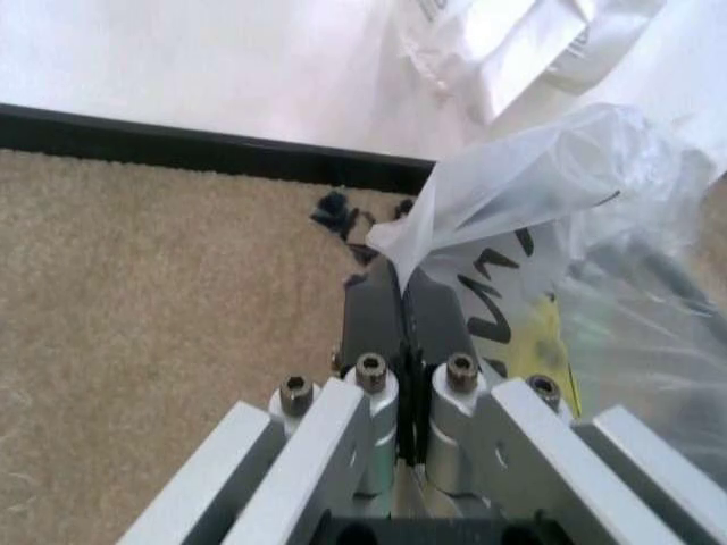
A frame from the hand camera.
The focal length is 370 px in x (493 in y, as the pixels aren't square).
> Need depth of point (326, 242) from the camera.
About 48.5 centimeters
> please estimate depth for point (460, 123)
About 48.3 centimeters
> How far away does point (31, 181) sit from the point where this was shot?
About 41.5 centimeters
> In this image, which is closer: point (76, 520) or point (207, 385)?
Point (76, 520)
> Please report the distance between the lens and point (61, 160).
About 43.5 centimeters
> Work out how far point (217, 285) is from the camera's viewpoint.
About 42.3 centimeters
> Point (217, 285) from point (460, 123), distance?
About 34.2 centimeters
> Roughly how far is point (326, 242) from point (207, 385) in the actual scene?
About 19.5 centimeters
